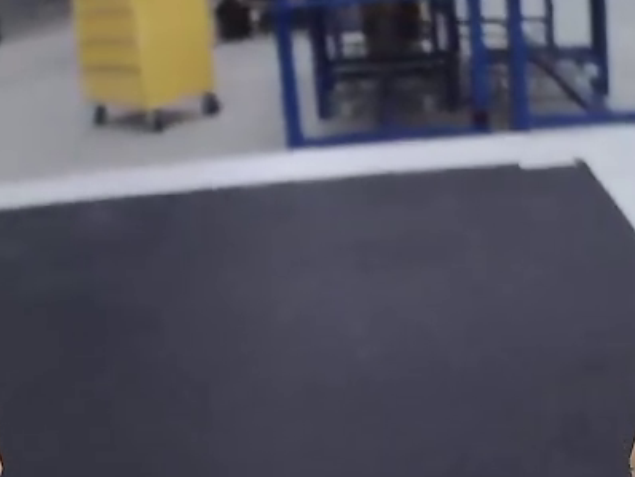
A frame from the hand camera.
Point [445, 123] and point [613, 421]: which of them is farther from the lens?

point [445, 123]

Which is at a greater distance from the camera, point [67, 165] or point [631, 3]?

point [631, 3]

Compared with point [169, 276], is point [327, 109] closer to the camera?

no

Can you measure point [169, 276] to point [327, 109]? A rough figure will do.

approx. 305 centimeters

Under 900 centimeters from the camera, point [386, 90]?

yes

